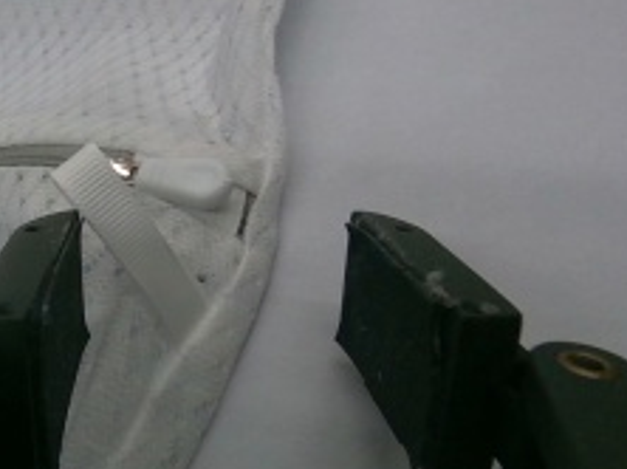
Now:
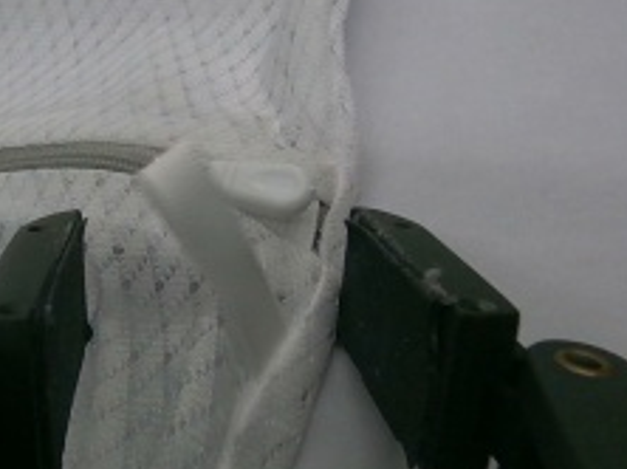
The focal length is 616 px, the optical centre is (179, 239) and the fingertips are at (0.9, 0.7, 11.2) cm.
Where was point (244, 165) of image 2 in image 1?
[174, 160]
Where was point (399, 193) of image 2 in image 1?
[327, 183]
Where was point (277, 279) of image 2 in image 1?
[199, 263]
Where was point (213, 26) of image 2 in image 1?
[169, 33]
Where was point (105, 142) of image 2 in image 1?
[57, 143]
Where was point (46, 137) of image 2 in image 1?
[9, 138]
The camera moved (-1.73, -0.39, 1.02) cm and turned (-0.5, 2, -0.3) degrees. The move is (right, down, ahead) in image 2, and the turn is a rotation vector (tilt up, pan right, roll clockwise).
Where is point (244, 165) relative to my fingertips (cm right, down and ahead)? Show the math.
Match in image 1: (174, 160)
Lens distortion: small
With the camera's turn undone = (174, 160) rotated by (0.5, -2, 0.3) degrees = (153, 154)
Parallax in x = 153 − 244 = -91 px
Pixels from centre = 153 − 179 = -26 px
Depth = (focal length × move right − pixels from centre × move ahead) ÷ parallax = (616 × (-1.73) − (-26) × 1.02) ÷ (-91) = (-1065.68 − (-26.52)) ÷ (-91) = -1039.16 ÷ (-91) = 11.4 cm
Right of the camera = (x − centre x) × depth ÷ focal length = (244 − 179) × 11.4 ÷ 616 = 1.2 cm
Down from the camera = (y − centre y) × depth ÷ focal length = (165 − 239) × 11.4 ÷ 616 = -1.4 cm
Offset = (right, down, depth) − fingertips = (1.2, -1.4, 11.4) − (0.9, 0.7, 11.2) = (0.3, -2.1, 0.2) cm
Between the fingers? no
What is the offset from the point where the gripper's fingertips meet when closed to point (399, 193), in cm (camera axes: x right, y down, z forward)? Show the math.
Match in image 1: (327, 183)
Lens distortion: small
With the camera's turn undone = (327, 183) rotated by (0.5, -2, 0.3) degrees = (305, 179)
Parallax in x = 305 − 399 = -94 px
Pixels from centre = 305 − 179 = 126 px
Depth = (focal length × move right − pixels from centre × move ahead) ÷ parallax = (616 × (-1.73) − 126 × 1.02) ÷ (-94) = (-1065.68 − 128.52) ÷ (-94) = -1194.2 ÷ (-94) = 12.7 cm
Right of the camera = (x − centre x) × depth ÷ focal length = (399 − 179) × 12.7 ÷ 616 = 4.5 cm
Down from the camera = (y − centre y) × depth ÷ focal length = (193 − 239) × 12.7 ÷ 616 = -0.9 cm
Offset = (right, down, depth) − fingertips = (4.5, -0.9, 12.7) − (0.9, 0.7, 11.2) = (3.6, -1.6, 1.5) cm
Between the fingers? no
